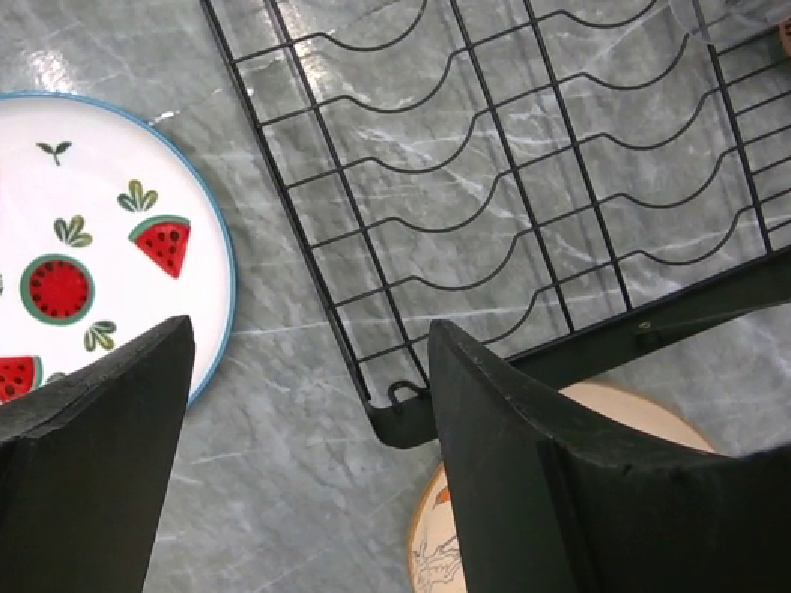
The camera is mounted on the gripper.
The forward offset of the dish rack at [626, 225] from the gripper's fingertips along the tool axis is 16.6 cm.
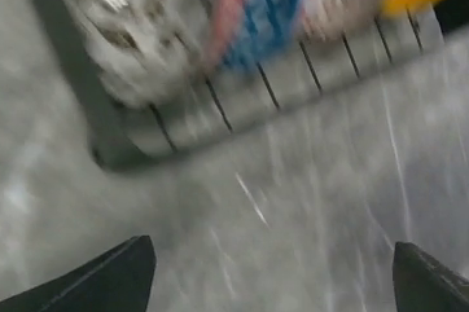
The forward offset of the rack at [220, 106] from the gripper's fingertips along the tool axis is 15.7 cm.
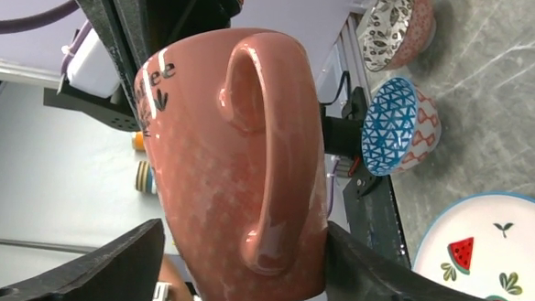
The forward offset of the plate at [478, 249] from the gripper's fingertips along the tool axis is 8.4 cm.
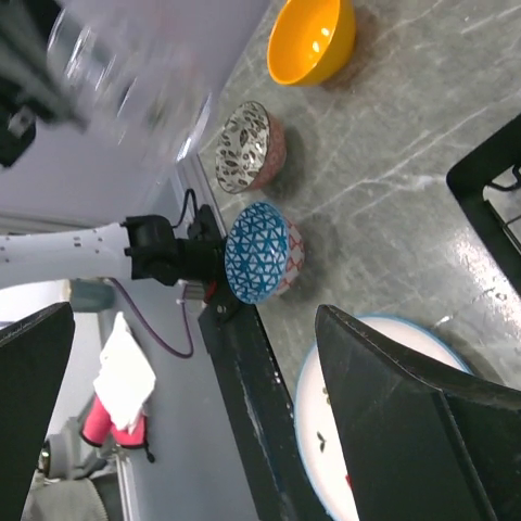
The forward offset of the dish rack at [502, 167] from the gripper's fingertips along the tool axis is 15.6 cm.
